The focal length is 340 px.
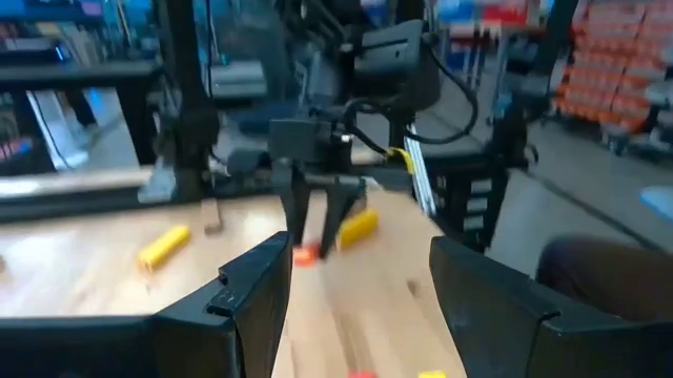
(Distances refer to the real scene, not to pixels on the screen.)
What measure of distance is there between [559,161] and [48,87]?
10.688ft

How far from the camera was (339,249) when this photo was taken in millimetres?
458

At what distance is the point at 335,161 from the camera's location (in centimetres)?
32.8

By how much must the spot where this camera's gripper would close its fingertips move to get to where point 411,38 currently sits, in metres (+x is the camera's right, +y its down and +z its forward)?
(0.052, -0.152, 0.183)

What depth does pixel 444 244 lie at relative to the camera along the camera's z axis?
0.097 meters

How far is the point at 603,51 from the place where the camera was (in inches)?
118.98

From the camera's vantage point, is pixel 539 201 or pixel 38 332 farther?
pixel 539 201

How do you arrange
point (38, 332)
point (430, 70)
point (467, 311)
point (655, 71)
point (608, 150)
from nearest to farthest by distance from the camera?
1. point (38, 332)
2. point (467, 311)
3. point (430, 70)
4. point (655, 71)
5. point (608, 150)

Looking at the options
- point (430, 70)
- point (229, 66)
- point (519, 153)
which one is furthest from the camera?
point (229, 66)

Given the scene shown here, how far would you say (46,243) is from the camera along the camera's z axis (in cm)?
46.6

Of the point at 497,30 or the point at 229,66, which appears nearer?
the point at 229,66

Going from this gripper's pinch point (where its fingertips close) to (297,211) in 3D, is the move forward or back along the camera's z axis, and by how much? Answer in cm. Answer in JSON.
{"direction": "forward", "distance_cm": 22.9}

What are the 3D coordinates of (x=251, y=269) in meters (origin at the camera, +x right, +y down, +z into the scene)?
(-0.020, 0.018, 0.077)

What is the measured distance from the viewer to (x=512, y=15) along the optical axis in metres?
3.261

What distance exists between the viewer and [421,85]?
0.309 m

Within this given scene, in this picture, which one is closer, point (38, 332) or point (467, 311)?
point (38, 332)

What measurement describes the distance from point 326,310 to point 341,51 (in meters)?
0.264

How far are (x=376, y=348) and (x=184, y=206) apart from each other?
1.285ft

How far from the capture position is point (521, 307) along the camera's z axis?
6.3 cm

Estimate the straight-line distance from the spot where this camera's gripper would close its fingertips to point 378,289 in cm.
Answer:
29.8

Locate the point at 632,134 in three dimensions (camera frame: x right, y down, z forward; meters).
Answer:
(2.509, -0.492, 2.881)

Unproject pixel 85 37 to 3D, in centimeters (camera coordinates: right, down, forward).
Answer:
(-69.8, -42.7, 92.6)

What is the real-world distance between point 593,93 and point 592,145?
0.483m

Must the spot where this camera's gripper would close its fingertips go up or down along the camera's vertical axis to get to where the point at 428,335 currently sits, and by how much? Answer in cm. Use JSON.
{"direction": "down", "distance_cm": 12.2}

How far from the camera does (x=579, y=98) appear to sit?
10.703 ft

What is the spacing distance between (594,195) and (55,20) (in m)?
2.972
